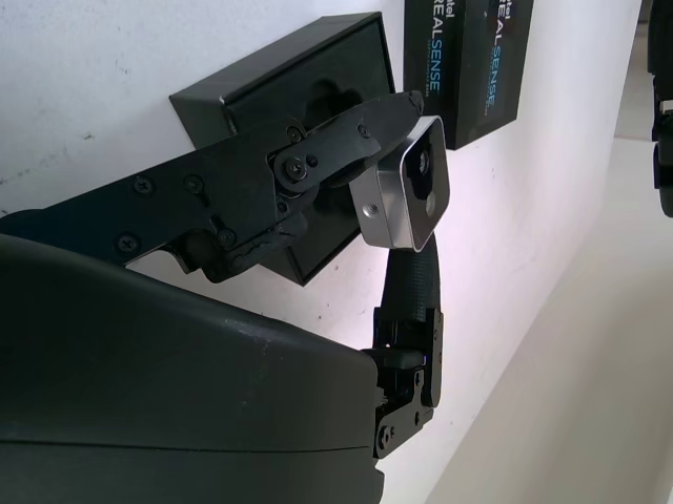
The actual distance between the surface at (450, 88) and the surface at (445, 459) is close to twenty-one inches.
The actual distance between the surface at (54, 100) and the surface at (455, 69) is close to eight inches.
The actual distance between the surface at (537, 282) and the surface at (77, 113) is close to twenty-six inches.
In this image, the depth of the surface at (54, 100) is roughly five inches.
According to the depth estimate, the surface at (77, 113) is five inches from the camera.
